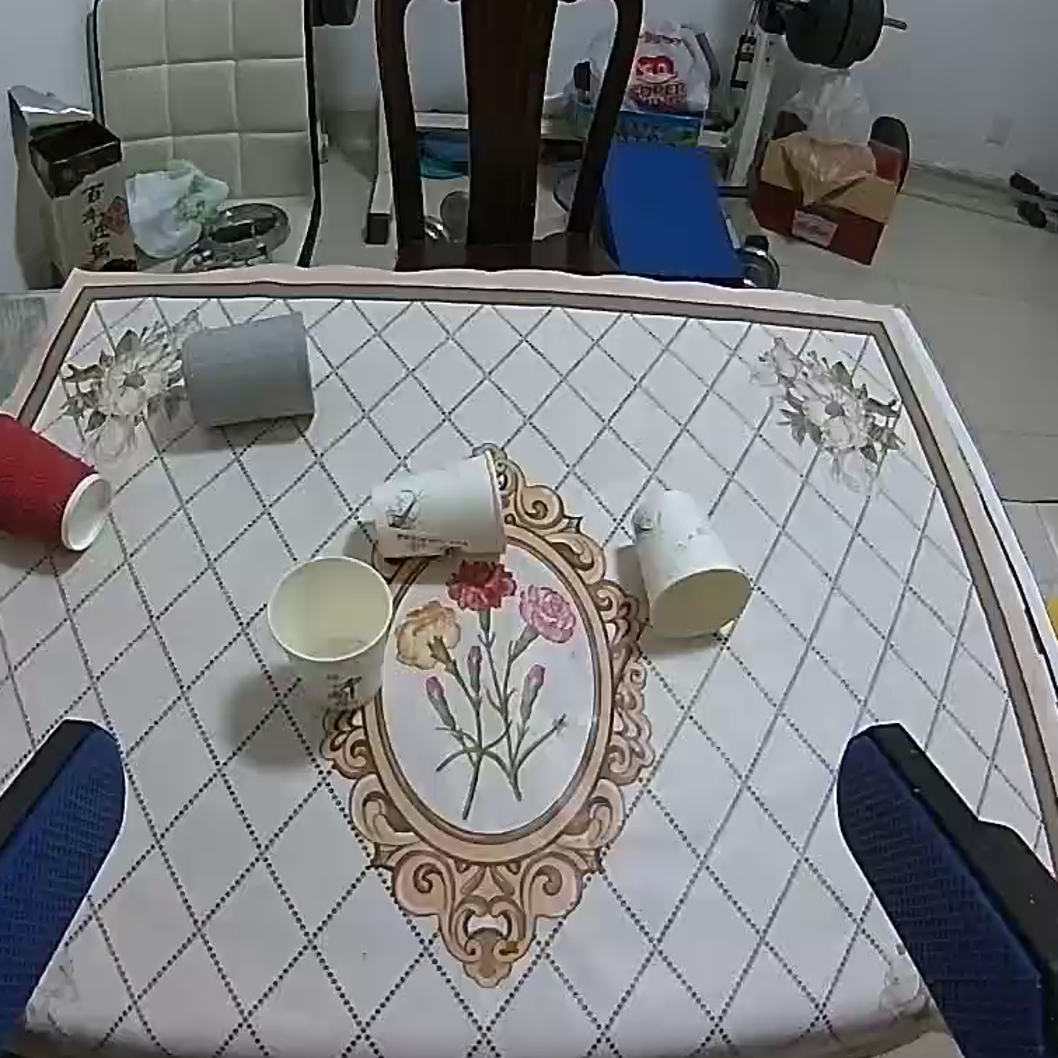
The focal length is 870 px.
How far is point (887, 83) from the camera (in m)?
2.367
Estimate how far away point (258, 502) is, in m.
0.663
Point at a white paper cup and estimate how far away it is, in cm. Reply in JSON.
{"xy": [698, 590], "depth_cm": 56.6}
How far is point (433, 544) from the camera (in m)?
0.605
